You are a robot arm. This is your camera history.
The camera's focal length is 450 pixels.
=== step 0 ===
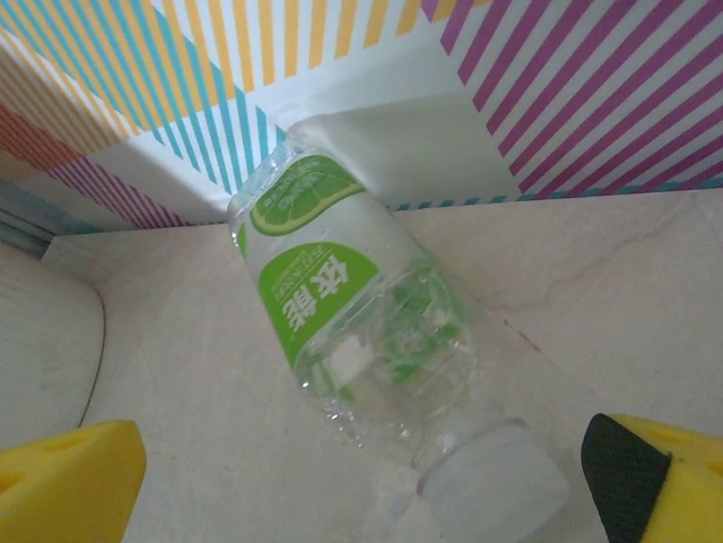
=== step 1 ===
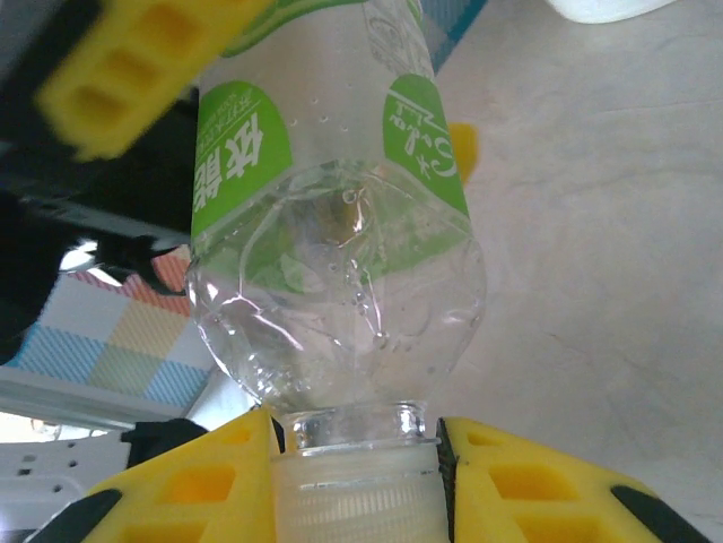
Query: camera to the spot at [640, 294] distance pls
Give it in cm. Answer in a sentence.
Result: Along the camera's viewing axis, the spot at [640, 294] is 24.2 cm out.
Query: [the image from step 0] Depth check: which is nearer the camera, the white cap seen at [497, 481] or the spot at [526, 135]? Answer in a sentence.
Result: The white cap seen at [497, 481] and the spot at [526, 135] differ in depth, and the closer of them is the white cap seen at [497, 481].
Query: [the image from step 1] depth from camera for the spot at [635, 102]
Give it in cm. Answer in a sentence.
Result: The spot at [635, 102] lies at roughly 29.1 cm from the camera.
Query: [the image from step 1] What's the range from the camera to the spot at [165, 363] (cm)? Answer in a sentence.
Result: The camera depth at the spot at [165, 363] is 68.4 cm.
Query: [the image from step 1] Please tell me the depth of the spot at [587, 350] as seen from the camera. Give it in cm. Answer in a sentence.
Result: The spot at [587, 350] lies at roughly 25.3 cm from the camera.
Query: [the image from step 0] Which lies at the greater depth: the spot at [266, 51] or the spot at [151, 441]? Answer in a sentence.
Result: Ranking the spot at [266, 51] and the spot at [151, 441] by depth, the farther comes out as the spot at [151, 441].
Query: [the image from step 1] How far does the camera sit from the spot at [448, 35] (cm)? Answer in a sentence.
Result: The spot at [448, 35] appears at a camera distance of 56.5 cm.
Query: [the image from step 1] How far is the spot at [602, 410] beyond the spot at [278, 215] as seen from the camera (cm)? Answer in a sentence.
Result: The range offset of the spot at [602, 410] beyond the spot at [278, 215] is 15.6 cm.
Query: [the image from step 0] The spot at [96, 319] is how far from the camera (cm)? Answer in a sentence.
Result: From where the picture was taken, the spot at [96, 319] is about 33.9 cm away.
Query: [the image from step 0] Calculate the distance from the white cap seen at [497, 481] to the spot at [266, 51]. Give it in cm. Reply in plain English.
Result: Straight-line distance, the white cap seen at [497, 481] to the spot at [266, 51]: 15.1 cm.
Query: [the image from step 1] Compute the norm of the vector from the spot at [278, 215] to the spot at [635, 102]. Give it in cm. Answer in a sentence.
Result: Taking depth into account, the spot at [278, 215] and the spot at [635, 102] are 30.9 cm apart.
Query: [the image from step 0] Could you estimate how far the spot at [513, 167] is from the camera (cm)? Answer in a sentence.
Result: The spot at [513, 167] sits 17.3 cm from the camera.
